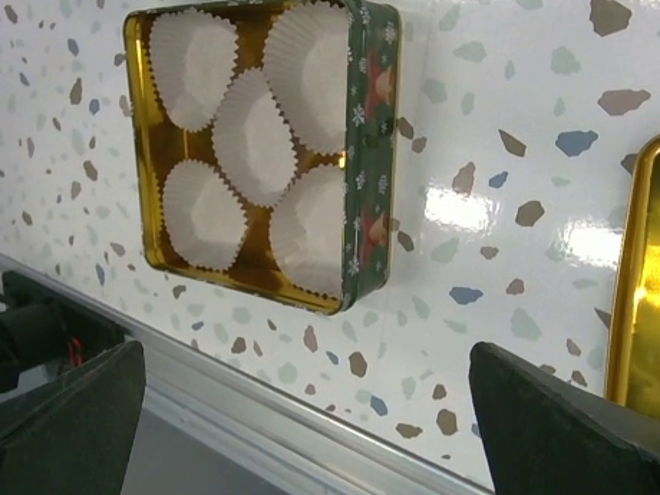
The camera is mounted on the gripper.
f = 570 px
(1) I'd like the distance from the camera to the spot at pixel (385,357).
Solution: 0.375 m.
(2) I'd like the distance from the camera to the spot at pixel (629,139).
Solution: 0.272 m.
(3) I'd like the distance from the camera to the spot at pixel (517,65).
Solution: 0.292 m.
